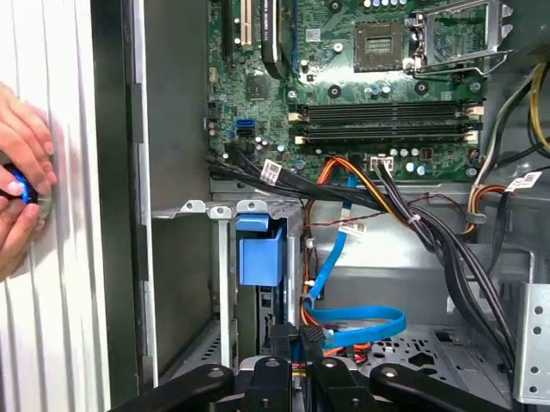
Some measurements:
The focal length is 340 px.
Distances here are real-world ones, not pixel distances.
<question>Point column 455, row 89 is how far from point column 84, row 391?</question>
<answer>About 51.6 cm.</answer>
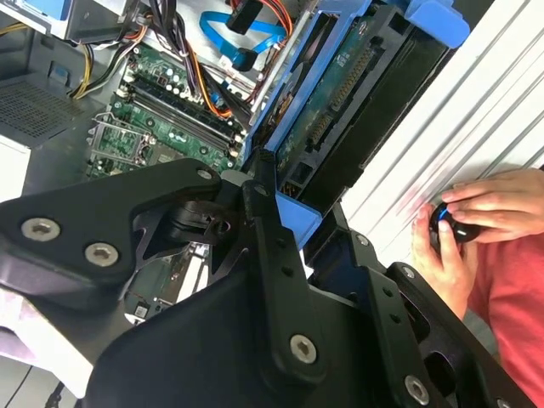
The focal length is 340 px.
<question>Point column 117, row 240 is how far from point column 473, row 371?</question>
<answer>About 9.3 cm.</answer>
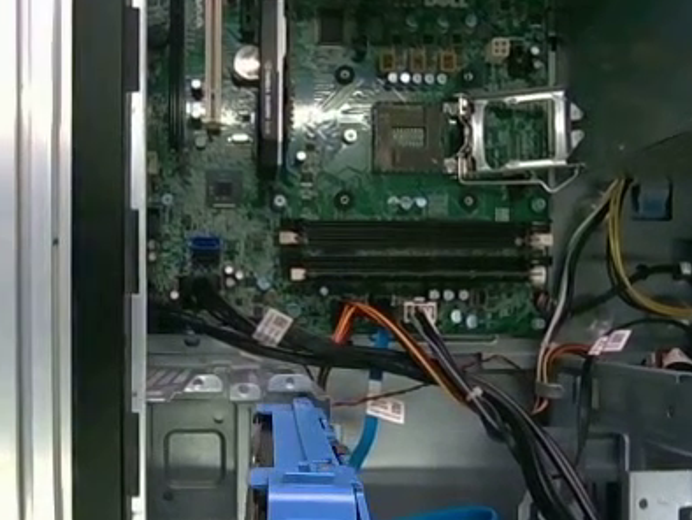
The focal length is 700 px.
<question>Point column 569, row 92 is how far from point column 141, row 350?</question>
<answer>About 30.5 cm.</answer>
